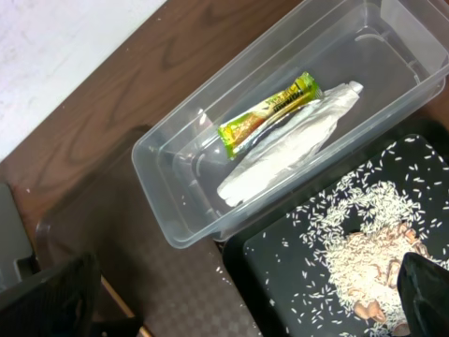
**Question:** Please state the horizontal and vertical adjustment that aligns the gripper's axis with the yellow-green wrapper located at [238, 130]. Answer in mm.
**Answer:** 10 mm to the left, 44 mm down

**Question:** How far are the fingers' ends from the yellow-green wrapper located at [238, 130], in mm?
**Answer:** About 294 mm

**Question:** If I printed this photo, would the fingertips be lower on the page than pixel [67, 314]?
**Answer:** No

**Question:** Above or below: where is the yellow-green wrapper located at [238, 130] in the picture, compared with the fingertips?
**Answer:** Above

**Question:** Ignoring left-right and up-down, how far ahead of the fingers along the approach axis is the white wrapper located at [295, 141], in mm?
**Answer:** About 257 mm

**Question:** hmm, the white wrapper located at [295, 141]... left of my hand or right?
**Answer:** Right

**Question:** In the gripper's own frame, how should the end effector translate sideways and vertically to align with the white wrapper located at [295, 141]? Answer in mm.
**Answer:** 55 mm to the right, 47 mm down

